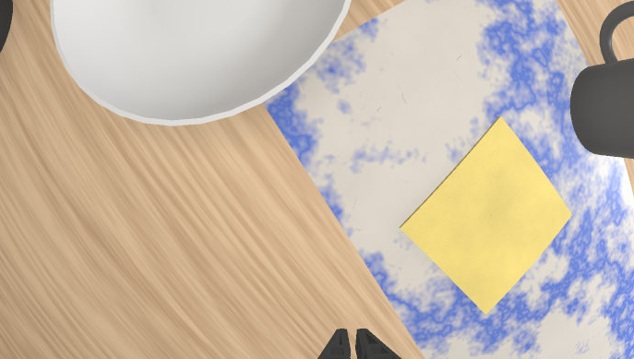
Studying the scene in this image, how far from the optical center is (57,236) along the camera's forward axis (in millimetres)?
223

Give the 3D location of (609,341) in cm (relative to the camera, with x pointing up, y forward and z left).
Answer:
(-16.0, 25.5, -29.2)

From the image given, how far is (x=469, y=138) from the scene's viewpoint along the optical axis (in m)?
0.224

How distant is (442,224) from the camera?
0.228 meters

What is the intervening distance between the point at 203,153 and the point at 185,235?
0.056 m

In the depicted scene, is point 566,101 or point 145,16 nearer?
point 145,16

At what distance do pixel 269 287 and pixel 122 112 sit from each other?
5.62 inches

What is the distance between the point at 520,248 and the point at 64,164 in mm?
334

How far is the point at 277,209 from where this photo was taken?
0.226m

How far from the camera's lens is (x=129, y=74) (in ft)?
0.636

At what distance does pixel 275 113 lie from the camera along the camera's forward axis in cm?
21.8

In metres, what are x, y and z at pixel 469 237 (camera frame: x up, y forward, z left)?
(-0.039, 0.230, -0.103)

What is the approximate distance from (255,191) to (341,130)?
0.215 ft

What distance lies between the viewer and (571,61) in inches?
8.64

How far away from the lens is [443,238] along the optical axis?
0.229m

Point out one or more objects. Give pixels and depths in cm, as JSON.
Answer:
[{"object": "bowl", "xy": [195, 27], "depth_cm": 20.5}, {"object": "tile", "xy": [489, 217], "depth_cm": 22.9}]
